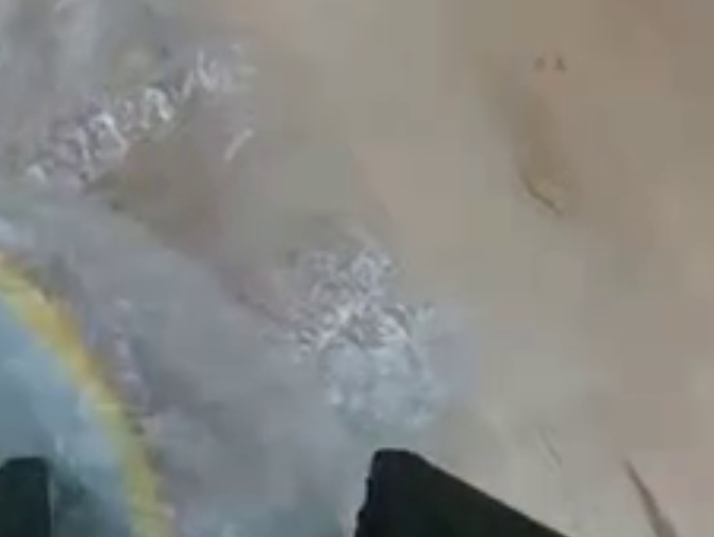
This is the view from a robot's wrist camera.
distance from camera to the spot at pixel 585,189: 8 in
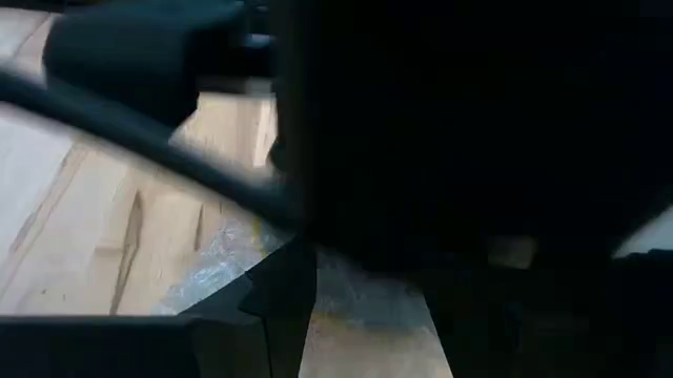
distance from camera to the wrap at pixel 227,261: 8 in
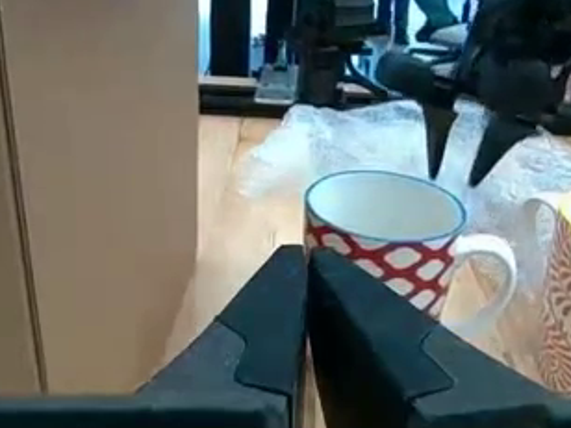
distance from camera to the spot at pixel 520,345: 15 in
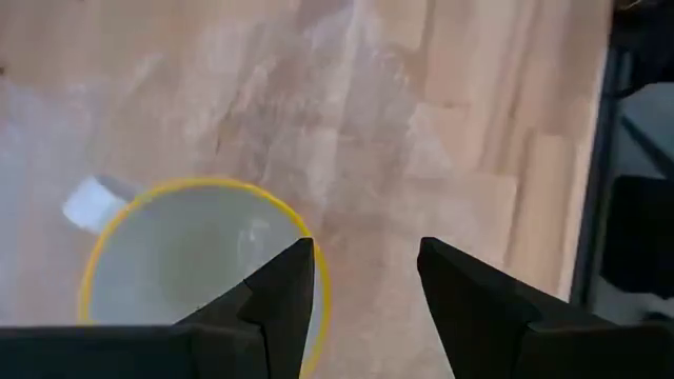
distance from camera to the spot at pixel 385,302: 9 in
